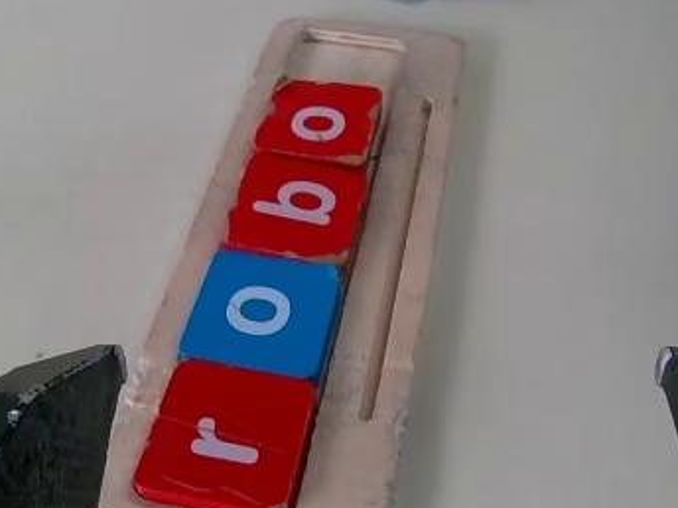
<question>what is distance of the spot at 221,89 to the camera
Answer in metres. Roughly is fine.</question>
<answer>about 0.24m</answer>
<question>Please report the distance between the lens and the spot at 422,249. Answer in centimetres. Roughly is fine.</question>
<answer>about 19cm</answer>
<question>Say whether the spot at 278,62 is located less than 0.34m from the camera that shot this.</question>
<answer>yes</answer>
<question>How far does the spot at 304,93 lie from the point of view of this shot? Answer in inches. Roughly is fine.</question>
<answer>about 9in</answer>
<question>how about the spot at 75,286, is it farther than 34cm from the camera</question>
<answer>no</answer>
